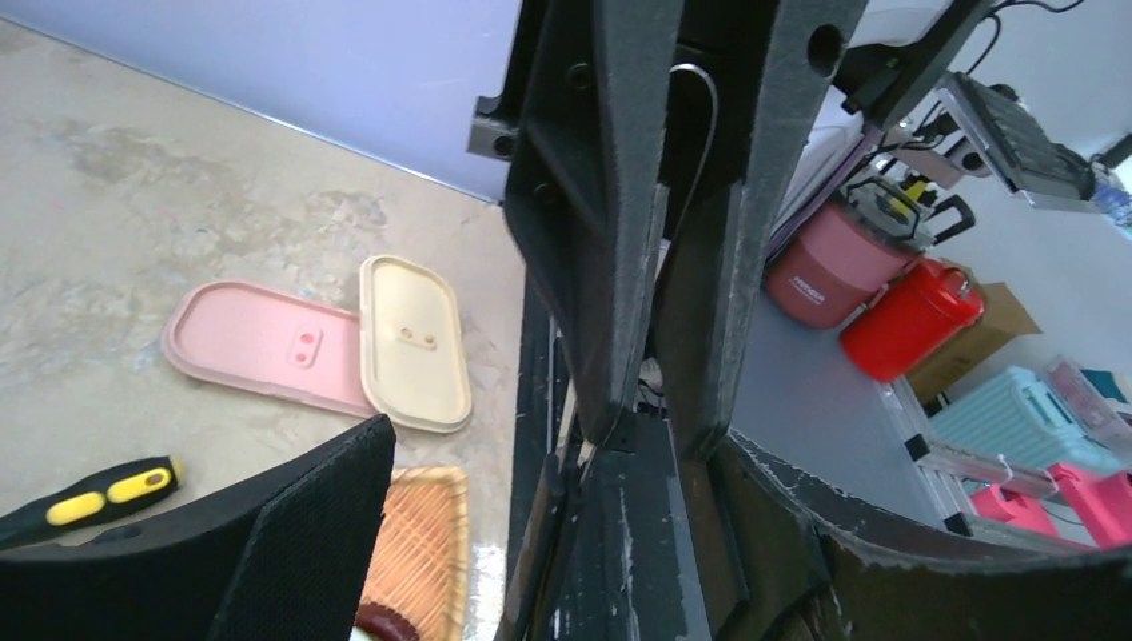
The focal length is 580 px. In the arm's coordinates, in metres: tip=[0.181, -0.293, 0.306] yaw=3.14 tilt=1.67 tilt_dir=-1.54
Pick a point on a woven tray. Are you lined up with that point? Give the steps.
Woven tray: pixel (418, 566)
Where the gripper would land if lowered vertically: (543, 419)
Gap right in the picture ≈ 0.012 m, after correcting for the viewing angle (in raw pixels, the point is left of the landing spot)
Gap up in the picture ≈ 0.075 m, after correcting for the viewing angle (in raw pixels, the point is below the landing spot)
Picture right, in the arm's axes = (cos(yaw), sin(yaw)) = (cos(3.14), sin(3.14)) = (-1.000, 0.002)
Picture up, in the arm's axes = (-sin(yaw), cos(yaw)) = (-0.002, -1.000)
Move = gap right * picture right + gap up * picture up = 0.012 * (-1.000, 0.002) + 0.075 * (-0.002, -1.000) = (-0.012, -0.075) m
Target = tip + move = (0.181, -0.293) + (-0.012, -0.075) = (0.169, -0.368) m
Distance to move = sqrt((-0.012)^2 + (-0.075)^2) = 0.076 m
Lined up (within 0.02 m)? 0.076 >= 0.02, so no
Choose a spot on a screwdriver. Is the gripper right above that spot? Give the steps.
Screwdriver: pixel (119, 490)
Where the gripper would land if lowered vertically: (543, 419)
Gap right in the picture ≈ -0.164 m
Gap up in the picture ≈ 0.085 m, after correcting for the viewing angle (in raw pixels, the point is below the landing spot)
Picture right, in the arm's axes = (cos(yaw), sin(yaw)) = (cos(3.14), sin(3.14)) = (-1.000, 0.002)
Picture up, in the arm's axes = (-sin(yaw), cos(yaw)) = (-0.002, -1.000)
Move = gap right * picture right + gap up * picture up = -0.164 * (-1.000, 0.002) + 0.085 * (-0.002, -1.000) = (0.164, -0.085) m
Target = tip + move = (0.181, -0.293) + (0.164, -0.085) = (0.345, -0.378) m
Distance to move = sqrt(0.164^2 + (-0.085)^2) = 0.185 m
Lined up (within 0.02 m)? 0.185 >= 0.02, so no
